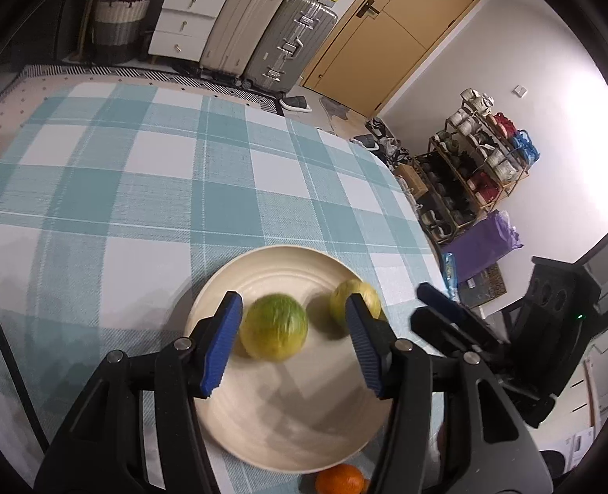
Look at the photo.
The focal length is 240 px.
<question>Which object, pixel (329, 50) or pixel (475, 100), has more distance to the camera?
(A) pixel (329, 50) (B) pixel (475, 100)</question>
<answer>(A)</answer>
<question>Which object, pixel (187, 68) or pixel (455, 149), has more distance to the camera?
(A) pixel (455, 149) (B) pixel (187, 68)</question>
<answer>(A)</answer>
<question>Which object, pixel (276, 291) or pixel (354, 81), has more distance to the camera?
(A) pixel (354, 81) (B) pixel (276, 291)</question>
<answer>(A)</answer>
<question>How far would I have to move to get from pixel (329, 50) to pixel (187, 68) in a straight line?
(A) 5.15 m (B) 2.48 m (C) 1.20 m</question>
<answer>(C)</answer>
